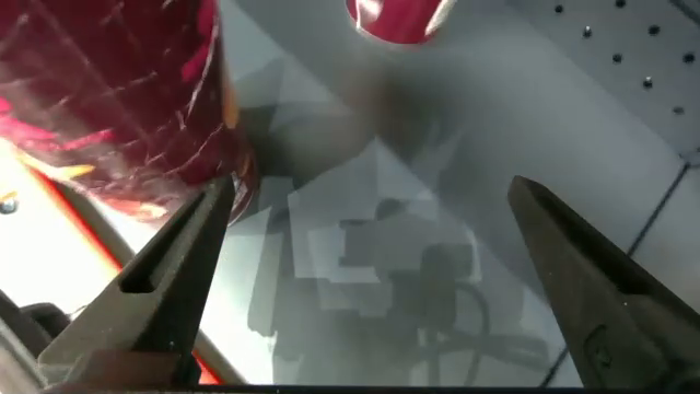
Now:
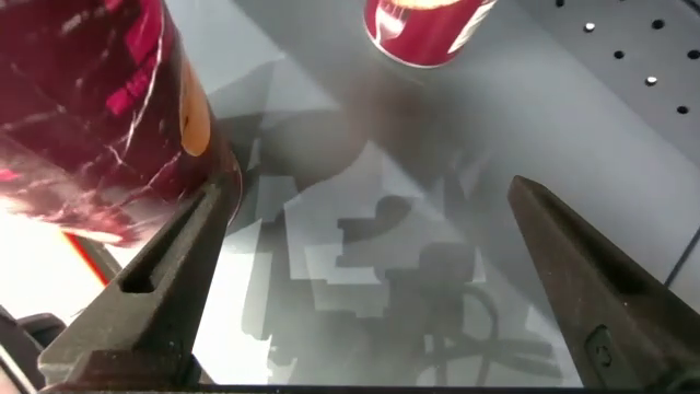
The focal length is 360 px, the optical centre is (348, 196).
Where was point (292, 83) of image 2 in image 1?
[299, 75]
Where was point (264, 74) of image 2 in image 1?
[272, 68]
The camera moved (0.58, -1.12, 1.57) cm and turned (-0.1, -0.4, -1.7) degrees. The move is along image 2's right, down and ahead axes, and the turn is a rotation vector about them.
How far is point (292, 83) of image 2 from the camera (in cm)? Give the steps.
Match in image 1: (299, 75)
Lens distortion: small
Without the rotation = (299, 75) rotated by (0.1, 0.4, 1.7) degrees = (305, 73)
Shift in x = 305 − 292 = 13 px
Pixels from centre = 305 − 348 = -43 px
Depth = (focal length × move right − pixels from centre × move ahead) / shift = (360 × 0.58 − (-43) × 1.57) / 13 = (208.8 − (-67.51)) / 13 = 276.31 / 13 = 21.3 cm
